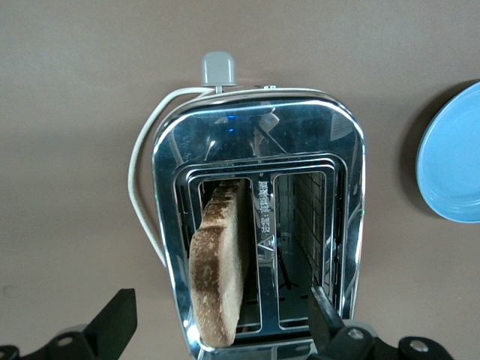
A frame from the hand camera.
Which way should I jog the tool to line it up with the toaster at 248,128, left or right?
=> Right, that's it.
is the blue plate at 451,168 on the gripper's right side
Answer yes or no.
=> yes
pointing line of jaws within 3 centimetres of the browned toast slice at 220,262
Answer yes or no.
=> yes
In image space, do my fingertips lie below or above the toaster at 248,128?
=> In the image, the fingertips are below the toaster at 248,128.
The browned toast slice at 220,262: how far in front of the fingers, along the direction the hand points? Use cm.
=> 1.4 centimetres in the pointing direction.
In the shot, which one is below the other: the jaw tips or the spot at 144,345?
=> The spot at 144,345 appears below the jaw tips in the shot.
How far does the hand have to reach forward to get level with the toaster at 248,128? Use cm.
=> Roughly 3.1 centimetres ahead of the tips.
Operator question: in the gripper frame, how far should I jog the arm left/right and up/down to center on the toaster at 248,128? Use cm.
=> It's 1.4 centimetres right and 9.5 centimetres up in the gripper's frame.
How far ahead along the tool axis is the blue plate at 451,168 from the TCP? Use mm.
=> Around 237 millimetres to go.
